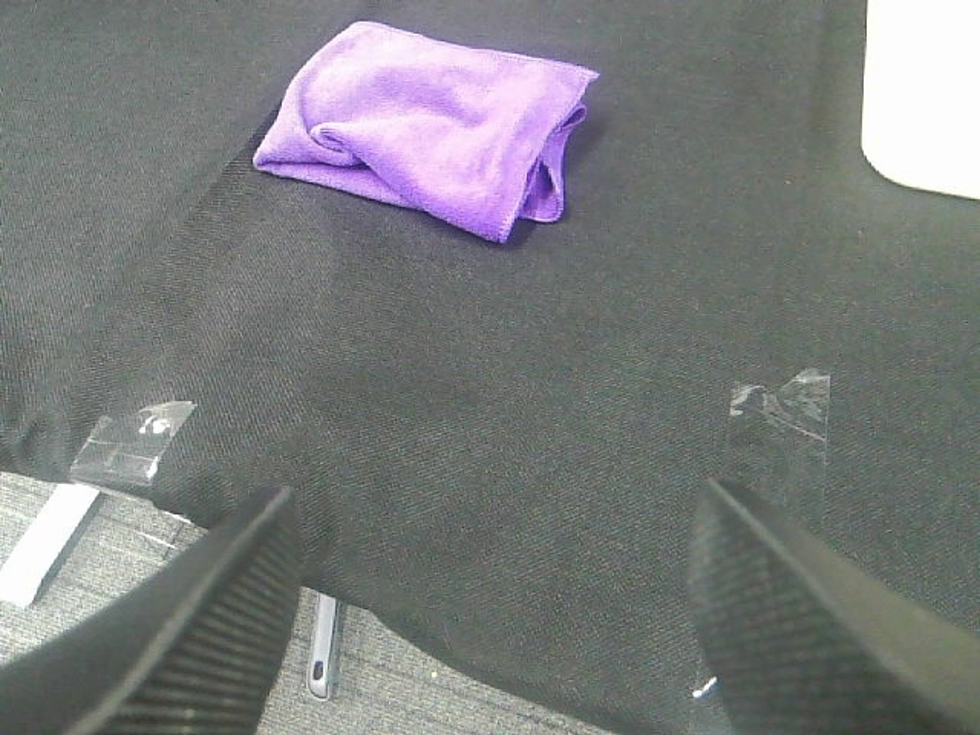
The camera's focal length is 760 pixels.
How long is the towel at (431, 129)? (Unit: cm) 18.1 centimetres
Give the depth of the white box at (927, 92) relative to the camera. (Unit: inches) 18.9 inches
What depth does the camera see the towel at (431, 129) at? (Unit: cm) 46.8 centimetres
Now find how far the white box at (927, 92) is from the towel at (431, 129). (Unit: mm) 308 millimetres
